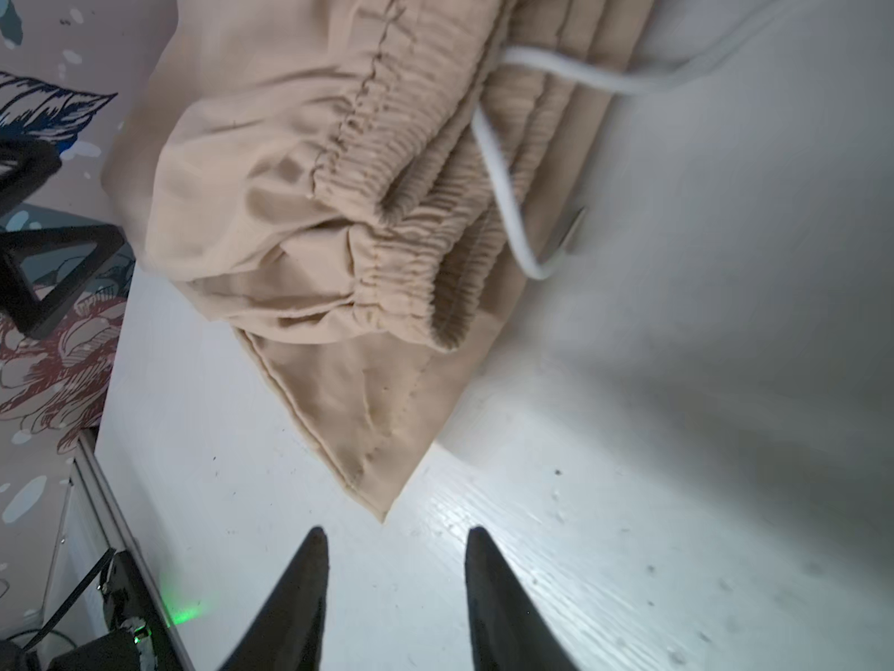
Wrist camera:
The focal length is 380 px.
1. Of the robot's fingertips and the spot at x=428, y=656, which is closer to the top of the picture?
The robot's fingertips are closer to the top edge than the spot at x=428, y=656.
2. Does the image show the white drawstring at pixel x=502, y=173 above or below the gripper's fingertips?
In the image, the white drawstring at pixel x=502, y=173 is above the gripper's fingertips.
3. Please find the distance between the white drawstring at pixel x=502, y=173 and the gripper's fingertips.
It measures 107 millimeters.
